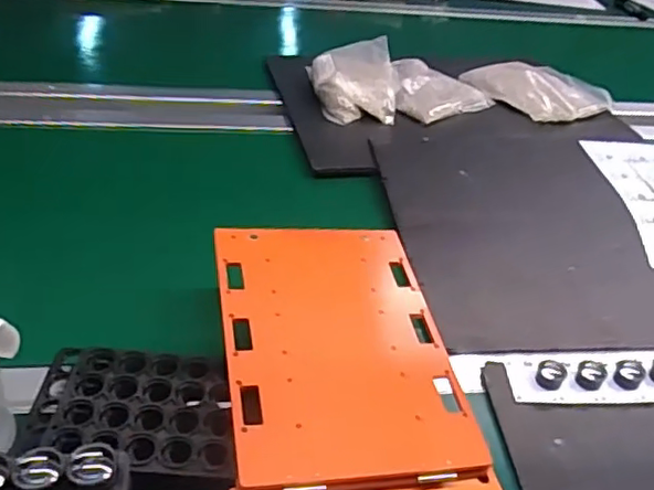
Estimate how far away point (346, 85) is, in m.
0.886
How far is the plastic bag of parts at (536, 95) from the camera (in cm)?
98.5
